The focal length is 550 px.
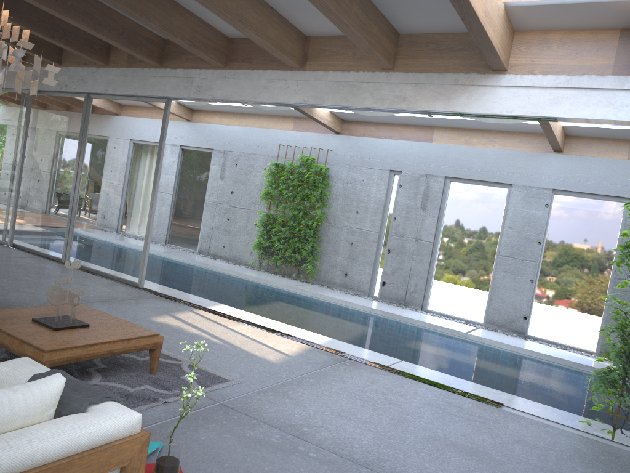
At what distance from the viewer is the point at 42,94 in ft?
30.6

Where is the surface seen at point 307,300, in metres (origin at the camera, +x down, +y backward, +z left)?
(1.12, -9.48, 0.12)

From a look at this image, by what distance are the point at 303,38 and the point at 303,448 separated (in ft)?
14.9

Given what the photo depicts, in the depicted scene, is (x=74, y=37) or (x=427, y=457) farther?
(x=74, y=37)

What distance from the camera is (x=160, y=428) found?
139 inches

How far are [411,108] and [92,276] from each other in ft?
17.5

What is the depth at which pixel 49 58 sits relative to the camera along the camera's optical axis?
8.63 metres

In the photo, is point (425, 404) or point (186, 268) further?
point (186, 268)

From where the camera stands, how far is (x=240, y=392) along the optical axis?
4.43m

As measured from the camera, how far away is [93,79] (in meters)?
8.39

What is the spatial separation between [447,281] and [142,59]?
620 cm

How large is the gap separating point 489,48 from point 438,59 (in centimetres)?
83

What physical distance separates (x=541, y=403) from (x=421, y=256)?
453 cm

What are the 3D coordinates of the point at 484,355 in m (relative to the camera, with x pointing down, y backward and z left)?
(1.64, -7.56, -2.35)

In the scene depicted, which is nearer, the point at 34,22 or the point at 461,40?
the point at 461,40

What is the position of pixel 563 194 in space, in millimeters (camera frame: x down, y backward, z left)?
(-672, -8835, -4030)

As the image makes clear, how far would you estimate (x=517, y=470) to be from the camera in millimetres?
3817

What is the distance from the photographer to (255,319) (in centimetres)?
711

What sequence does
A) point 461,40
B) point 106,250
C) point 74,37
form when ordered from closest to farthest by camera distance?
point 461,40, point 74,37, point 106,250

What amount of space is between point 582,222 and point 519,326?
196cm

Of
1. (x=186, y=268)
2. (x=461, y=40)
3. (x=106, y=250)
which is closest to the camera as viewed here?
(x=461, y=40)

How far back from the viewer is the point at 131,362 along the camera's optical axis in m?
4.66

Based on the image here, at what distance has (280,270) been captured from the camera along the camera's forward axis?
11.6m
